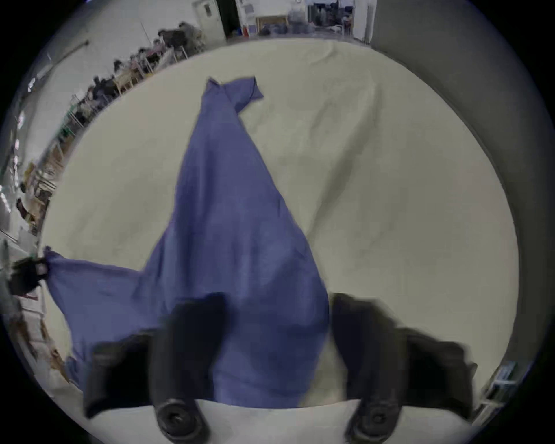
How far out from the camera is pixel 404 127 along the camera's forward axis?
171mm

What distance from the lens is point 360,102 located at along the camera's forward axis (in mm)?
191

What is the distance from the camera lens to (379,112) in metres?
0.183

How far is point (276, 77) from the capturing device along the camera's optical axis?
0.236 metres

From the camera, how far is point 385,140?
0.162 m

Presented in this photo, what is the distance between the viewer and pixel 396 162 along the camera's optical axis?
6.06 inches

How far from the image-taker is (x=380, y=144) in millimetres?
160

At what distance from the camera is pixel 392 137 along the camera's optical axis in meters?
0.164

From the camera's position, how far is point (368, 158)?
0.159 metres

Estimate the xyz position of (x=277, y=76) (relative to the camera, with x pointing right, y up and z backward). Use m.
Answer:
(0.001, 0.279, -0.235)

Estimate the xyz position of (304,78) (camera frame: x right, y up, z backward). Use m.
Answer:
(0.050, 0.267, -0.226)
